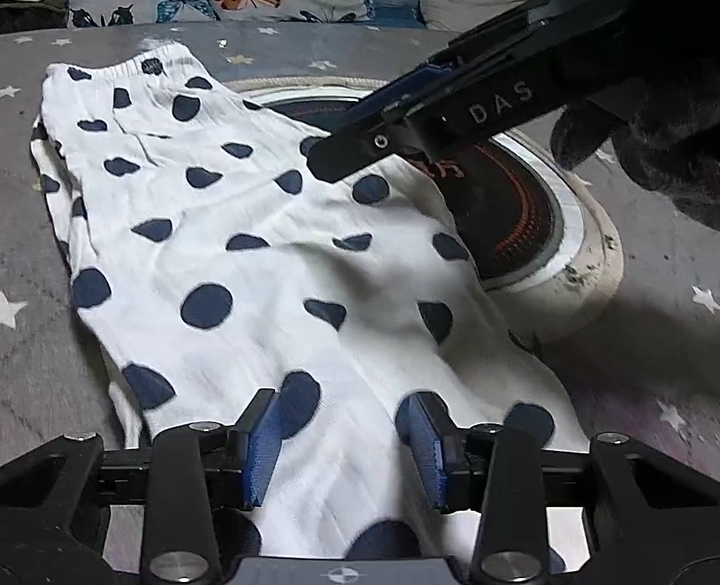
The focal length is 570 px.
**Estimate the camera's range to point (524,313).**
About 10.9 inches.

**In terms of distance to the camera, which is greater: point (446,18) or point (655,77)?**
Point (446,18).

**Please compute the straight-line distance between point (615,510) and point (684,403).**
About 8.2 inches.

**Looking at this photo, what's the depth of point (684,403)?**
About 9.5 inches.

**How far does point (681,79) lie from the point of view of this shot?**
About 6.6 inches.

